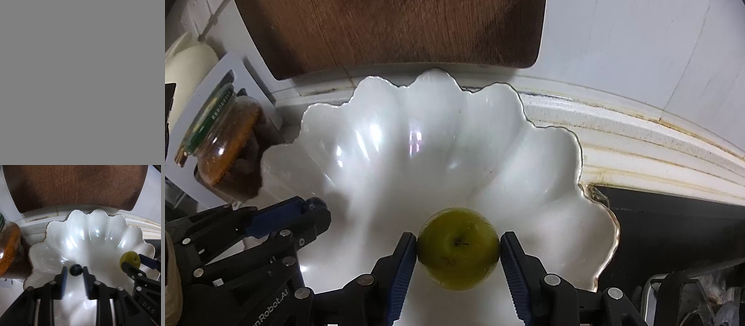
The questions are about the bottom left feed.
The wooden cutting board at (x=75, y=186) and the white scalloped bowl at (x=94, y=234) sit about 0.126 m from each other.
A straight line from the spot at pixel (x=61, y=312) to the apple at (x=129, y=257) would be 0.162 m long.
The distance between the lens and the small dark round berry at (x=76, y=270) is 0.114 m.
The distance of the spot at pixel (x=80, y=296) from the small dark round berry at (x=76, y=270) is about 0.067 m.
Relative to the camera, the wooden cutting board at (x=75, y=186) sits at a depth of 0.099 m.
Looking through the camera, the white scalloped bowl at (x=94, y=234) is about 0.194 m away.
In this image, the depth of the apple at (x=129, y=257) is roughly 0.123 m.
